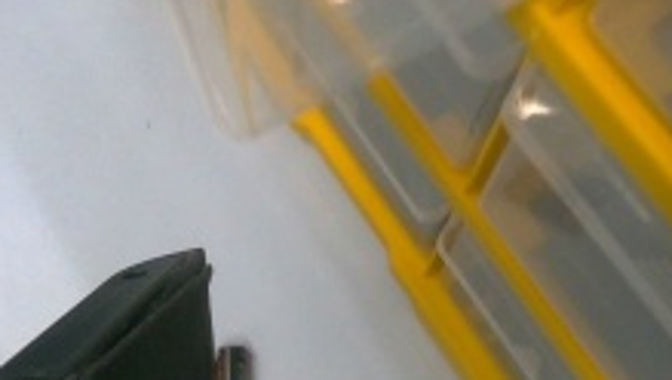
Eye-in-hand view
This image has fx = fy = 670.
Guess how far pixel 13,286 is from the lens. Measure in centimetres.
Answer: 34.2 cm
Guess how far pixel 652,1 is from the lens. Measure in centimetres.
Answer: 12.7 cm
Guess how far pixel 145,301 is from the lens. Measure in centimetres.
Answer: 8.1 cm
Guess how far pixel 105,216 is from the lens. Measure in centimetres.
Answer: 35.8 cm
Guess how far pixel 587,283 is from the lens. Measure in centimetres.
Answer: 18.9 cm
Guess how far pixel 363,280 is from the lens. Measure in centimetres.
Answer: 34.6 cm
